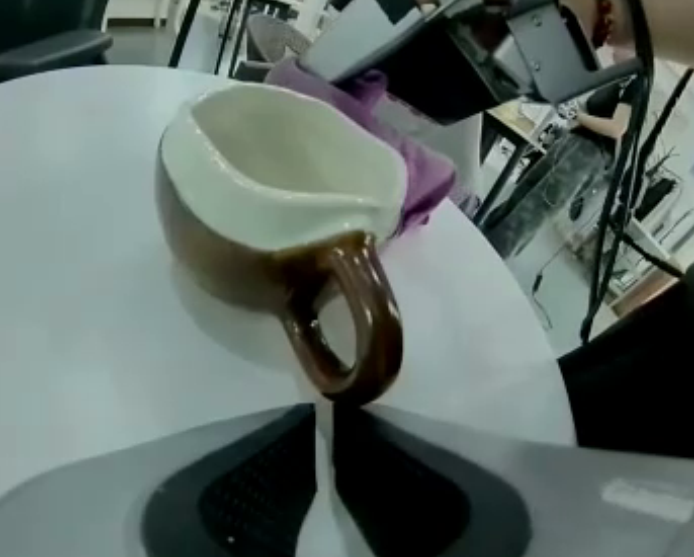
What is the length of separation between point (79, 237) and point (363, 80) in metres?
0.174

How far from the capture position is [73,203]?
4.76 inches

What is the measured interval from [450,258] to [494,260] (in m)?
0.071

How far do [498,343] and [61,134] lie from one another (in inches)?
13.24

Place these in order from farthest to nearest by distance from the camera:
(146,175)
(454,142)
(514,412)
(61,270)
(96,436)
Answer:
(454,142)
(514,412)
(146,175)
(61,270)
(96,436)

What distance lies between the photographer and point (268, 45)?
796 mm

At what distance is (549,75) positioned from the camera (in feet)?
0.397

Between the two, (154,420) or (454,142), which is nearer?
(154,420)

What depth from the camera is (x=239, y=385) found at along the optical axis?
0.387 ft

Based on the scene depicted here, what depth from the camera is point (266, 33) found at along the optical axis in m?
0.798

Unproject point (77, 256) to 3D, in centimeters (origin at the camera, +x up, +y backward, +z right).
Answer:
(0.8, -11.0, -12.2)

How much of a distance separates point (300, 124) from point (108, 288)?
110 mm

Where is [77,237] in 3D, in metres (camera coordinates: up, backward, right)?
(0.017, -0.114, -0.127)

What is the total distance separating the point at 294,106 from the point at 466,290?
0.609ft

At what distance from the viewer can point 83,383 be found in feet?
0.287

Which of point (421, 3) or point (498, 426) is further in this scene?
point (498, 426)

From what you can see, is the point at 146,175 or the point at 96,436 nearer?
the point at 96,436

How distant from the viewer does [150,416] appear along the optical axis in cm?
9.4

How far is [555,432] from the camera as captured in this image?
0.192 m

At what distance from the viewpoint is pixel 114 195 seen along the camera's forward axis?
13.6cm

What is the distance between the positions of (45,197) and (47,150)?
4.3 centimetres

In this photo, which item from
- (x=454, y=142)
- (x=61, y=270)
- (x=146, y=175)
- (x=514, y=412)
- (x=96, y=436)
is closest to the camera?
(x=96, y=436)

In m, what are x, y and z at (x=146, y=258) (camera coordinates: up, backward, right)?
(0.008, -0.128, -0.095)
